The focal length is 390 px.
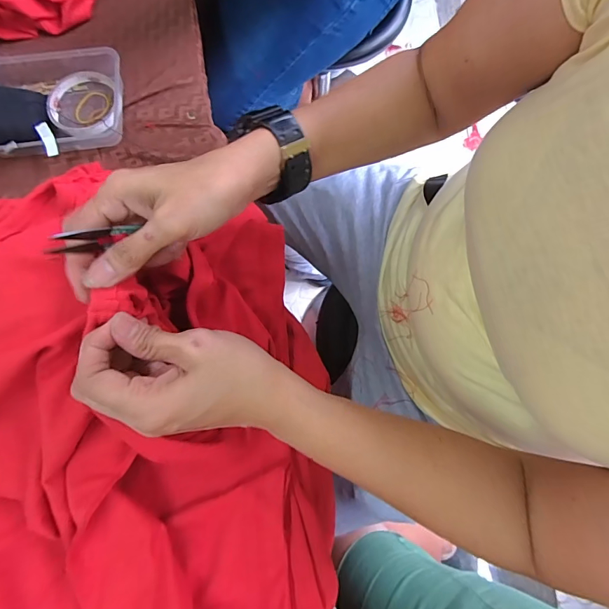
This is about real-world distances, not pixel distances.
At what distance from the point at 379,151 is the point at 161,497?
35.6 cm

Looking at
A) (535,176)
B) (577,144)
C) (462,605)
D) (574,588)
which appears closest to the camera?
(577,144)

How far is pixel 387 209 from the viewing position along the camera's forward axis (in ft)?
1.720

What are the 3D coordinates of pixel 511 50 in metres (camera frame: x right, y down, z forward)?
(0.136, -0.168, 0.245)

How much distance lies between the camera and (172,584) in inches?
12.57

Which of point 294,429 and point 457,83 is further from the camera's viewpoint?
point 457,83

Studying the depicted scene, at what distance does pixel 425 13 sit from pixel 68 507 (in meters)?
1.496

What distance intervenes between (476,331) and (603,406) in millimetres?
123

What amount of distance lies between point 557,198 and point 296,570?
342 mm

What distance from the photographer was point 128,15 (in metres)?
0.477

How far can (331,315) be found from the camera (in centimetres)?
61.9

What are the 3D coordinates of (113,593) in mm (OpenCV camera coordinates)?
(-145, 215, 318)

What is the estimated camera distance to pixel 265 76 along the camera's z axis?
61.9 centimetres

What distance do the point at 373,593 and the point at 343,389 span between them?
293 mm

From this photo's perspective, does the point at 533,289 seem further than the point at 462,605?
No

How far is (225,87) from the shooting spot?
2.048 ft

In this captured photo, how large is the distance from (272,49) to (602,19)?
523 mm

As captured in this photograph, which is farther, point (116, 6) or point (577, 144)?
point (116, 6)

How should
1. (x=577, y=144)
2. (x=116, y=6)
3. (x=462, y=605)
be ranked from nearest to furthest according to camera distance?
(x=577, y=144) → (x=116, y=6) → (x=462, y=605)

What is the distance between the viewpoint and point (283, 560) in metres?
0.339

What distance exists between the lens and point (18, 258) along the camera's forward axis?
0.278m

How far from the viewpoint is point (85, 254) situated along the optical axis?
248mm

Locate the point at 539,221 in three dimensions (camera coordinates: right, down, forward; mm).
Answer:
(145, -53, 241)
